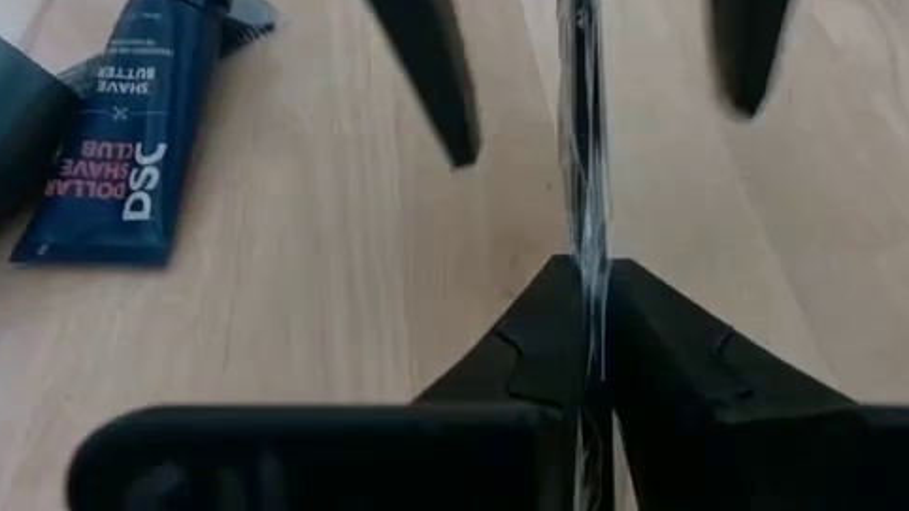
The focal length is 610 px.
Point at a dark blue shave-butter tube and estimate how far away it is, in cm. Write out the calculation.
Pixel: (102, 221)
Opposite edges: (85, 101), (192, 149)
Span in the image = sqrt((192 - 85)**2 + (149 - 101)**2) = 117 px
Actual span ~ 3.6 cm
Depth = focal length * actual span / span in the image = 610 * 3.6 / 117 = 18.8 cm
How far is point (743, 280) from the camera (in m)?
0.15
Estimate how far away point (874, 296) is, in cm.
14.7
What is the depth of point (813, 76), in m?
0.19
